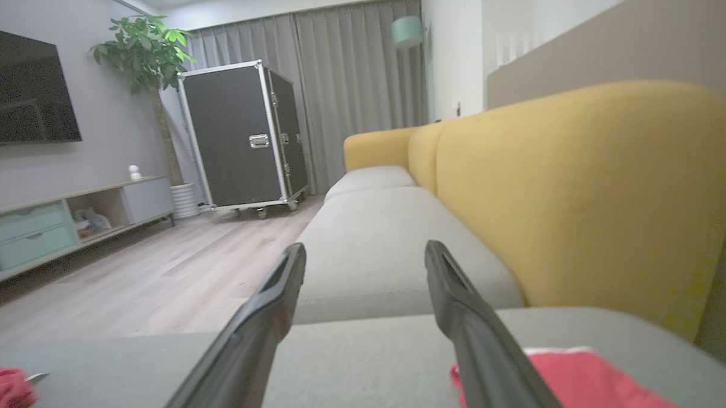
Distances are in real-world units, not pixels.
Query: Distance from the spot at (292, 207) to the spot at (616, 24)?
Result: 252.9 cm.
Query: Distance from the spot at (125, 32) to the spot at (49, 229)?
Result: 195.3 cm.
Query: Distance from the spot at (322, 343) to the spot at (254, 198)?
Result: 246.6 cm.
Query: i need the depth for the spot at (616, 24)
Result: 73.8 cm.
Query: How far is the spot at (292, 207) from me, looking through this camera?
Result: 284.8 cm.
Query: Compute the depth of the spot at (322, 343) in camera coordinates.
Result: 36.8 cm.
